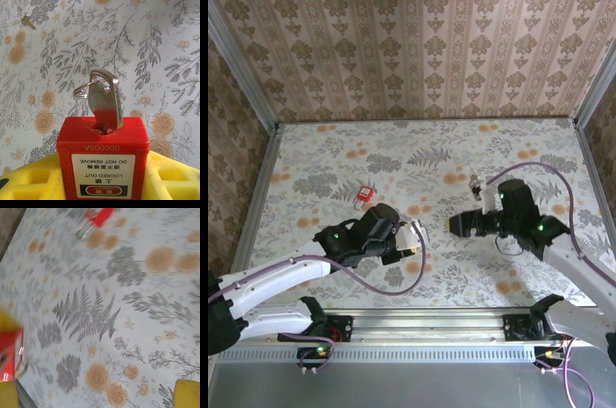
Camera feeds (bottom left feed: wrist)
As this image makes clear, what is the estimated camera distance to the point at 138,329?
0.284 m

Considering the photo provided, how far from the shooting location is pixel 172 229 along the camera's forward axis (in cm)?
30.0

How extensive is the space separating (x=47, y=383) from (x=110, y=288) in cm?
19.9

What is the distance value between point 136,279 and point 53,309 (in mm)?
181

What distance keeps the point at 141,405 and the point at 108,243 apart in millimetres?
266

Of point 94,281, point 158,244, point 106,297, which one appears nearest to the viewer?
point 158,244

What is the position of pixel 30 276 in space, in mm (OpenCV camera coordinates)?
(-171, -77, 495)

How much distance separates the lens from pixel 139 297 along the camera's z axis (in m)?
0.298

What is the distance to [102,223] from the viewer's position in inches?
15.44

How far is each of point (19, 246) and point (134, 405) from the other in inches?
20.37

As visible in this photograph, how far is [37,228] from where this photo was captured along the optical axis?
1.791ft

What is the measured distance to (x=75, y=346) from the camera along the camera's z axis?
0.343 m

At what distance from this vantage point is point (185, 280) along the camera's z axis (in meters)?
0.266

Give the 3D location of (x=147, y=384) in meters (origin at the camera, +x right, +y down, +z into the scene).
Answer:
(0.059, 0.095, 0.255)

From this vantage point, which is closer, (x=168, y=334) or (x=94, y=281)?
(x=168, y=334)

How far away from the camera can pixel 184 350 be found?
9.53 inches

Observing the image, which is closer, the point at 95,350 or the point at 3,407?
the point at 3,407

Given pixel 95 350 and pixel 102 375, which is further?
pixel 95 350

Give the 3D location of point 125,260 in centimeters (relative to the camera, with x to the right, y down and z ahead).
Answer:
(4.2, -7.6, 33.4)

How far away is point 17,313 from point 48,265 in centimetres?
13.7

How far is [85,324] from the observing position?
13.57 inches

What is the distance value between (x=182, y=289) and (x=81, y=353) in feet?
0.592

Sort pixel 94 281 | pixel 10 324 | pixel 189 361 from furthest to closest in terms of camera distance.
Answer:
pixel 94 281
pixel 189 361
pixel 10 324
